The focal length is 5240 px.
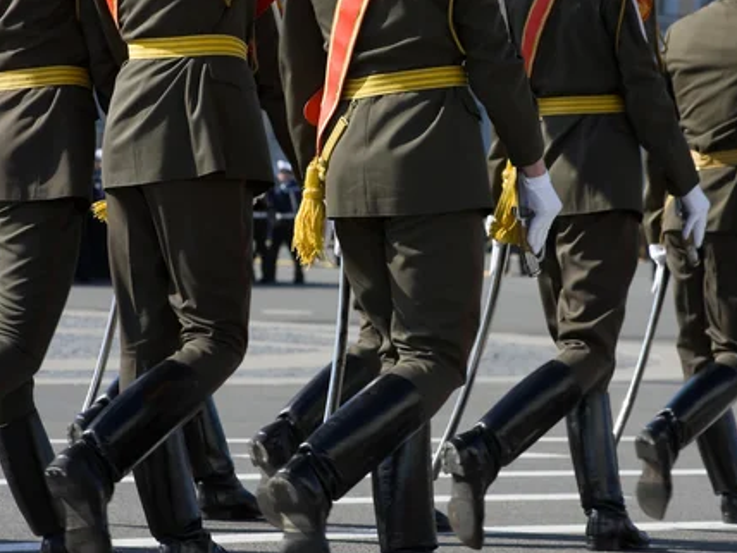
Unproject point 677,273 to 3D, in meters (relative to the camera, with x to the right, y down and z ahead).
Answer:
(1.06, -0.01, 17.92)

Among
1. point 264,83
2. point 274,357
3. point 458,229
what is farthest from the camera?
point 274,357

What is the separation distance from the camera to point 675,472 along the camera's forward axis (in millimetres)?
21875

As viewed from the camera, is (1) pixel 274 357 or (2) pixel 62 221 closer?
(2) pixel 62 221

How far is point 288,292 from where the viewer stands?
65692mm

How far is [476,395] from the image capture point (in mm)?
30392

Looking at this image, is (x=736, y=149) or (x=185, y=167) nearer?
(x=185, y=167)

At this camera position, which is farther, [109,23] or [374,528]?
[374,528]

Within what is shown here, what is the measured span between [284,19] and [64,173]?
32.9 inches

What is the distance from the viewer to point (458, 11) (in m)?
13.1

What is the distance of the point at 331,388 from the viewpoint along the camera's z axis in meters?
14.4

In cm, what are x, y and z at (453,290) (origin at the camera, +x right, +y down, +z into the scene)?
(21, 3, 1298)

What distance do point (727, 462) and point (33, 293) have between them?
439 centimetres

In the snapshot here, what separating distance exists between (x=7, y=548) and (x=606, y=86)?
7.89ft

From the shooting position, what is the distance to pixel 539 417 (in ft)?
51.0

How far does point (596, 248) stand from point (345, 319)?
1.92m

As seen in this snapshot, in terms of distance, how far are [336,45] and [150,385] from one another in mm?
991

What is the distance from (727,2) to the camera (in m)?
18.1

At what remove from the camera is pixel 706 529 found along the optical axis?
57.6 ft

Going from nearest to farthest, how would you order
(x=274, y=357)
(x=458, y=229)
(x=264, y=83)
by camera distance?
(x=458, y=229)
(x=264, y=83)
(x=274, y=357)

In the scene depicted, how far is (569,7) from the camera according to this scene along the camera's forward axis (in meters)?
16.4

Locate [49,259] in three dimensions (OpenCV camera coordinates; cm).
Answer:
(-87, -5, 1427)

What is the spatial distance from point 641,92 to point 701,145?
1.93 m
